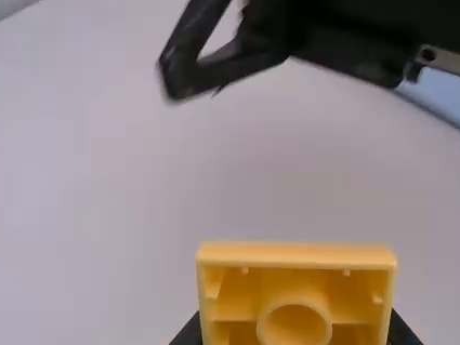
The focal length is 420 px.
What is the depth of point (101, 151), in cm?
34.6
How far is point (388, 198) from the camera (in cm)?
40.7
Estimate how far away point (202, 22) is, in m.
0.119
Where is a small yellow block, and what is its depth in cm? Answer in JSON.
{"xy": [294, 315], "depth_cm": 7.9}
